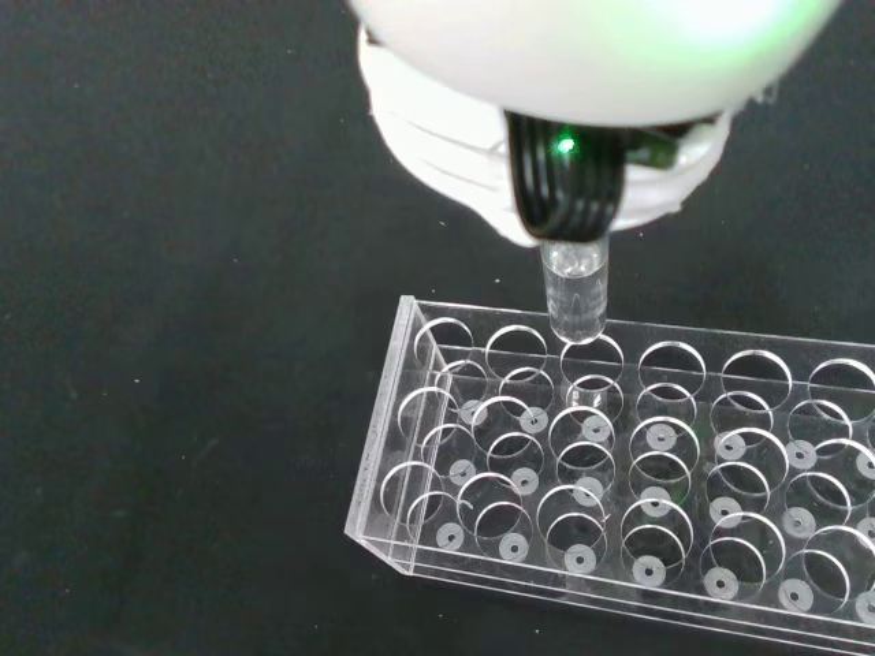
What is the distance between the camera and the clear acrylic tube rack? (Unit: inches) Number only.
11.9

